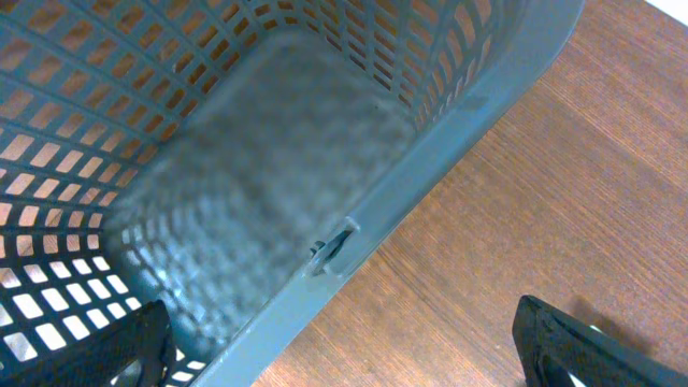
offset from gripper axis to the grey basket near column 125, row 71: 20.3 centimetres left, then 3.4 centimetres up
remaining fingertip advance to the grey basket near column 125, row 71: 26.5 centimetres
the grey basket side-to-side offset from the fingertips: 20.3 centimetres left
